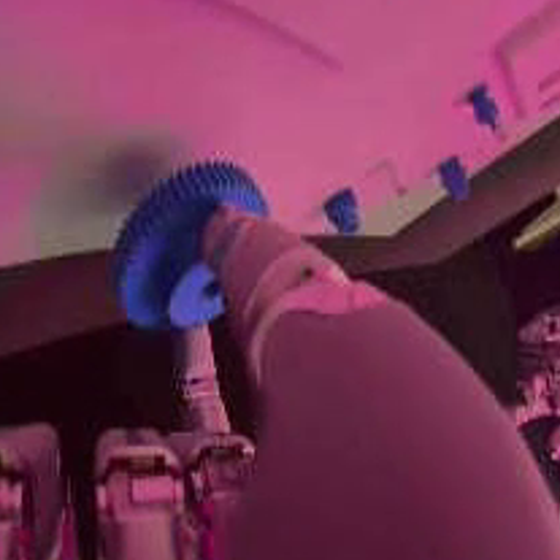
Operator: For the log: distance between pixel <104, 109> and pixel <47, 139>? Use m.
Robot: About 0.019 m.
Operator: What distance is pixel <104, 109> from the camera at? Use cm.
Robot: About 10.4 cm.
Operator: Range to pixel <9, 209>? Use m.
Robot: About 0.113 m.
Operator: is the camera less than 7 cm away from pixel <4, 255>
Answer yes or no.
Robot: No.
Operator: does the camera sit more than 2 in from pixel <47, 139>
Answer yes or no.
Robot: Yes.
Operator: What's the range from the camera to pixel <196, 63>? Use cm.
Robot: About 10.8 cm.
